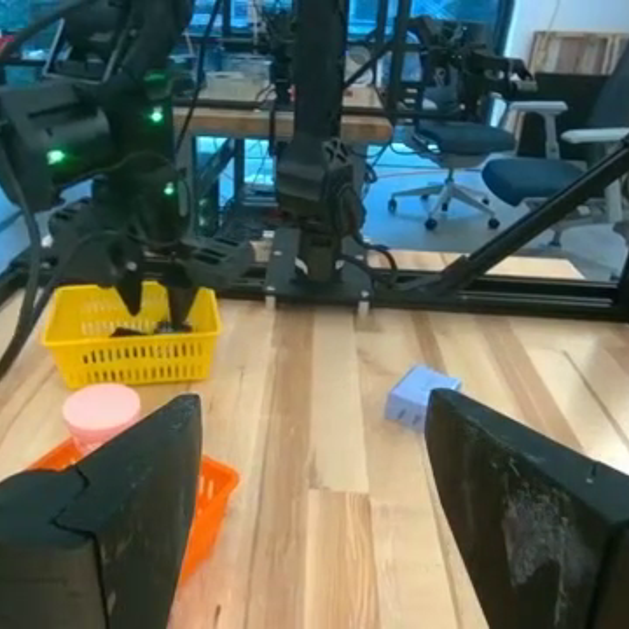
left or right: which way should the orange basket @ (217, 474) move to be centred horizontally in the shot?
right

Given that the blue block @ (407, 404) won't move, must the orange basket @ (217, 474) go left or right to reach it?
right

